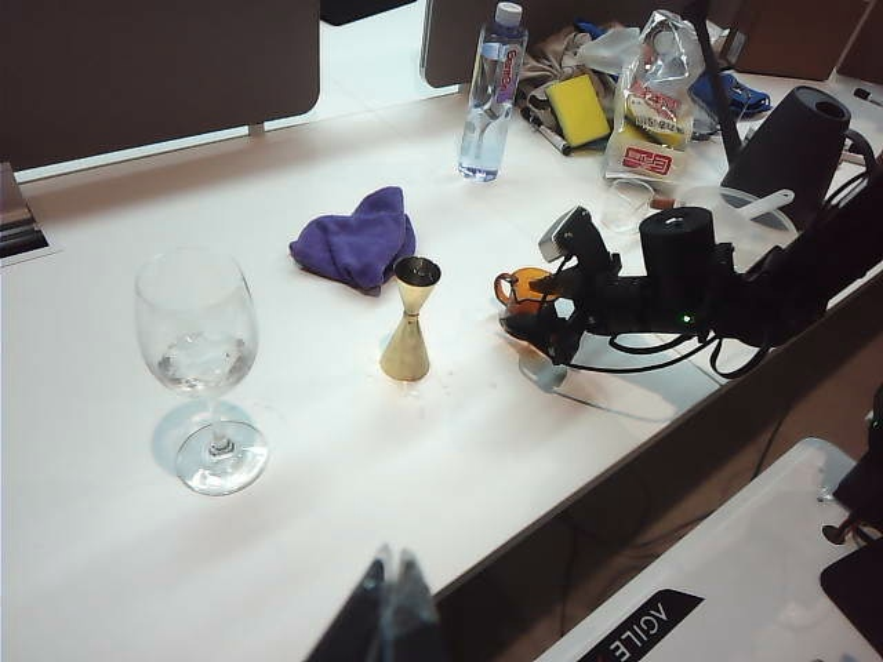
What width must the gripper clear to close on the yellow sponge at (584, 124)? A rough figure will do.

7 centimetres wide.

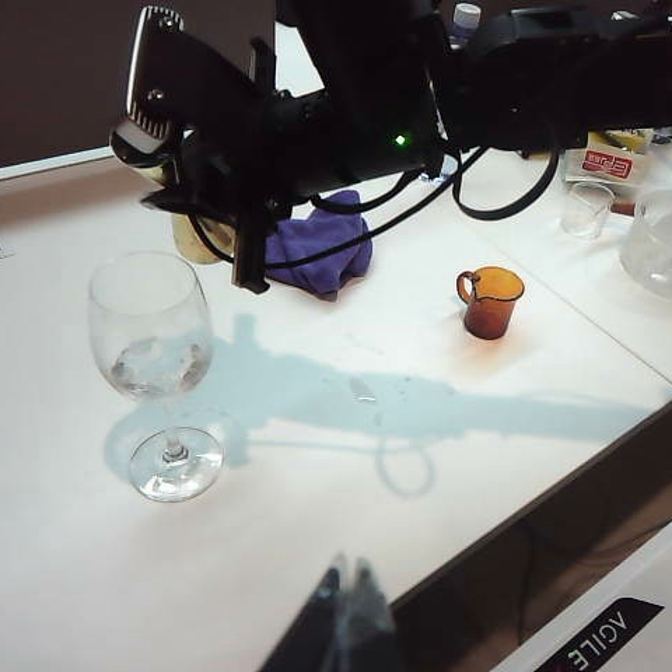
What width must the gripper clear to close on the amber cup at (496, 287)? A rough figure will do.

6 centimetres wide.

